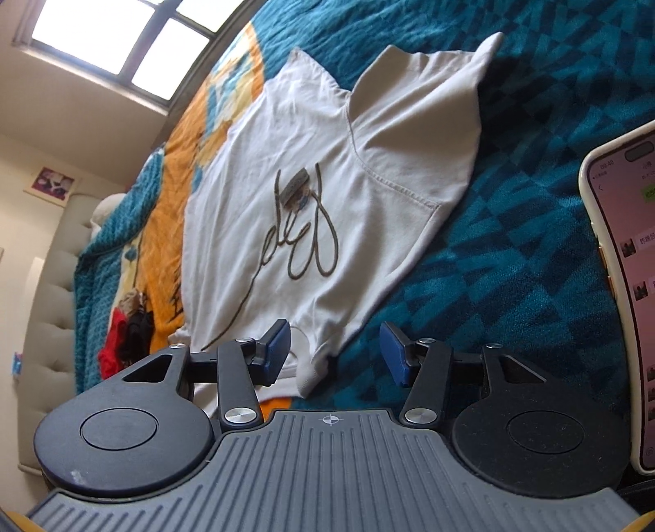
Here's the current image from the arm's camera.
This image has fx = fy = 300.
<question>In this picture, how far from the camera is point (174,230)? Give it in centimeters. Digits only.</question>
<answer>70.3</answer>
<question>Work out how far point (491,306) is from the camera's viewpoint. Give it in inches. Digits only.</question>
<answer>5.1</answer>
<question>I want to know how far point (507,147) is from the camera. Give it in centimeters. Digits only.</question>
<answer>15.7</answer>
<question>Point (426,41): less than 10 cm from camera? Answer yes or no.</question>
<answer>no</answer>
